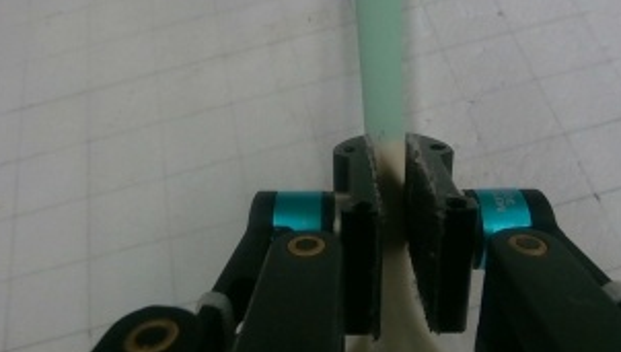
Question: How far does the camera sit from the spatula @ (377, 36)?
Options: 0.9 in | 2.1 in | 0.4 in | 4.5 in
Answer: 4.5 in

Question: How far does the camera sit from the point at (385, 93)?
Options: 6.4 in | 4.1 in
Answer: 4.1 in

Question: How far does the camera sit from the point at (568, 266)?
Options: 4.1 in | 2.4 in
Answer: 2.4 in

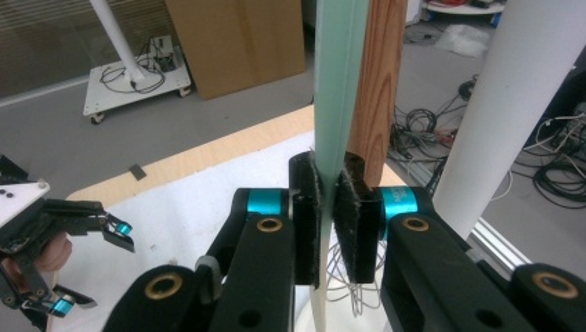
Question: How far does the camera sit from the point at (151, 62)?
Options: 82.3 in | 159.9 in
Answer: 82.3 in

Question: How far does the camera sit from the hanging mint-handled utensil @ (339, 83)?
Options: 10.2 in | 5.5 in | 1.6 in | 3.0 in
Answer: 3.0 in

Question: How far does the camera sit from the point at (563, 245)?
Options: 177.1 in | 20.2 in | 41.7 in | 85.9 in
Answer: 41.7 in

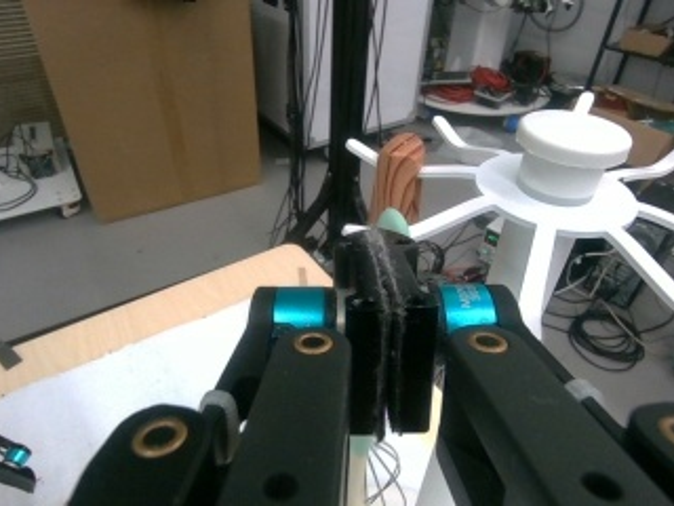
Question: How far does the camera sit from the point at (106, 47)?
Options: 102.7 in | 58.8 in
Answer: 58.8 in

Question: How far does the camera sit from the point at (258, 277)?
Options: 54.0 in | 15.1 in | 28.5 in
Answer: 28.5 in

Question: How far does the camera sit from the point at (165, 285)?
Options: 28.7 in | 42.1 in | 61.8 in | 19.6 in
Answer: 61.8 in

